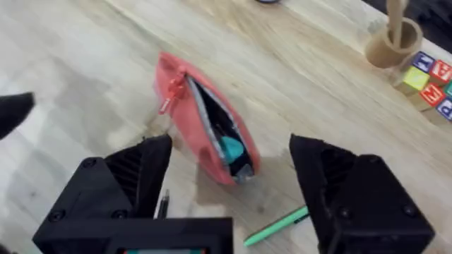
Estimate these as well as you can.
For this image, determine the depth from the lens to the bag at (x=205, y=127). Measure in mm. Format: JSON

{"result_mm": 338}

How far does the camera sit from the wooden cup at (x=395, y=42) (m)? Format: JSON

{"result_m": 0.391}

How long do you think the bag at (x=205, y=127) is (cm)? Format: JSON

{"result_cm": 21.9}

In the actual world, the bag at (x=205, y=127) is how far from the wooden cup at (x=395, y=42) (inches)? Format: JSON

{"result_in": 12.4}

